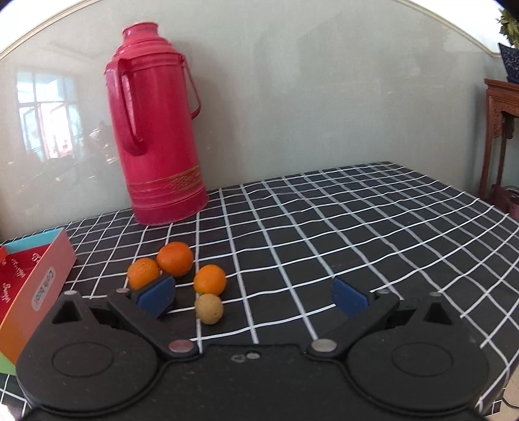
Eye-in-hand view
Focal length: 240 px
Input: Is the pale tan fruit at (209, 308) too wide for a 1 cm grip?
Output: yes
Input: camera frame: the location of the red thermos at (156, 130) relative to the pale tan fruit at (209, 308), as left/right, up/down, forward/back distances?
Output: 11.2 cm to the left, then 21.1 cm up, then 14.0 cm forward
